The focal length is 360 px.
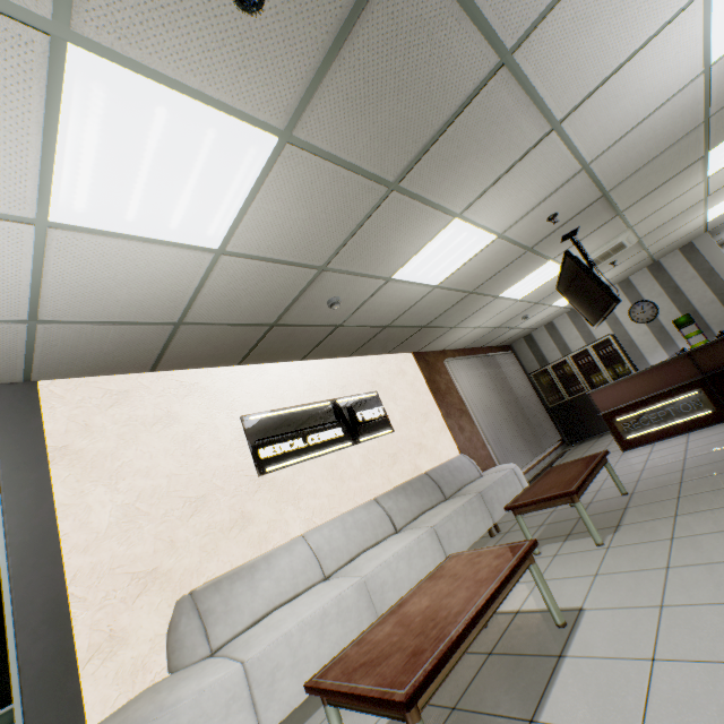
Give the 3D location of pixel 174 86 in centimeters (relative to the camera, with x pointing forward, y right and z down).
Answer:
(166, -86, -126)

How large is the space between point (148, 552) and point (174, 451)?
0.93 meters

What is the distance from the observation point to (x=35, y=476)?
116 inches

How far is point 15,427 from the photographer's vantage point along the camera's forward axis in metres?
3.02

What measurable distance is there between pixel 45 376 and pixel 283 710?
10.9 feet

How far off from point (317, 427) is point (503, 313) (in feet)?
15.9

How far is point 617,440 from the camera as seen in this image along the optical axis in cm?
661

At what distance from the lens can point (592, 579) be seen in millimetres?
2861

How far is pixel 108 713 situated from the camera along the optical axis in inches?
103

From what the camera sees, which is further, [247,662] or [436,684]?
[247,662]

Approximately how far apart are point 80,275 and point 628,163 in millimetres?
5212

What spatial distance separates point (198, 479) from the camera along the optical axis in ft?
12.3

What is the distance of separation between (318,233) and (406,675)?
285cm

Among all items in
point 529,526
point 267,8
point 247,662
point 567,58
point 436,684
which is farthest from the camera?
point 529,526

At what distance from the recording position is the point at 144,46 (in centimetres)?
148

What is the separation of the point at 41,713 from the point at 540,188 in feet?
19.1

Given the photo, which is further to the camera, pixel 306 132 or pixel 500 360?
pixel 500 360

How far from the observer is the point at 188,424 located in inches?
155

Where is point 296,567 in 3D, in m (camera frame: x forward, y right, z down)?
(3.67, -0.66, 2.08)

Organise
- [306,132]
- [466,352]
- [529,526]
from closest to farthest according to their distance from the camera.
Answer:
[306,132] → [529,526] → [466,352]

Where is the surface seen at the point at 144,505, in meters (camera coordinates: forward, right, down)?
(3.35, -2.01, 1.32)

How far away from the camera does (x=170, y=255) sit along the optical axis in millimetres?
2539

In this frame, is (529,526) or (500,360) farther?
(500,360)
